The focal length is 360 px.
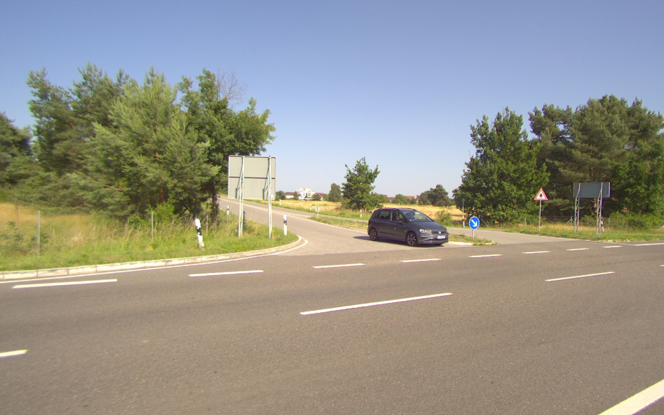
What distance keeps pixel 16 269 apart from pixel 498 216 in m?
35.5

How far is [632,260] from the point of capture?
1127cm

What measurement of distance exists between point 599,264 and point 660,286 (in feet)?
10.7

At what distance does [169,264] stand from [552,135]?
174ft

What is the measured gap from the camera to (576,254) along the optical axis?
12708 mm

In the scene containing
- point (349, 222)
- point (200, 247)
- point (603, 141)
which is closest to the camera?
point (200, 247)

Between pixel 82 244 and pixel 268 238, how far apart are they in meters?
6.14

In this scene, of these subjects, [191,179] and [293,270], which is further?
[191,179]

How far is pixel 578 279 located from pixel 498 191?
28.4m

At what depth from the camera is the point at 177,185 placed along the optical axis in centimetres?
1539

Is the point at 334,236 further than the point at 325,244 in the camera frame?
Yes

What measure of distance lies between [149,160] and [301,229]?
9.54 metres

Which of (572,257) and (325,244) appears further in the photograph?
(325,244)

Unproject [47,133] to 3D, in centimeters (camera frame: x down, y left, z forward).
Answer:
(-594, 2392, 3109)

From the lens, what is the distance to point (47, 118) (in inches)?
1226

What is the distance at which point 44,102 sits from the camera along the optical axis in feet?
102

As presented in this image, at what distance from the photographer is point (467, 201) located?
127 feet

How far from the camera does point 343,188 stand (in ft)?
162

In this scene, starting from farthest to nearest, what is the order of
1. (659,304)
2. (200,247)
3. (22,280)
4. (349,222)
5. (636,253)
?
(349,222) → (636,253) → (200,247) → (22,280) → (659,304)

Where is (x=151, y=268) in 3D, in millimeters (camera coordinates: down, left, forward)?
(1360, 4190, 8506)

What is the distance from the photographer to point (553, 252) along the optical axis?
515 inches

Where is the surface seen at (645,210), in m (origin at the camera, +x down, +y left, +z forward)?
(0.25, -30.73, 34.74)

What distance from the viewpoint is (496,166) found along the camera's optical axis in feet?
112
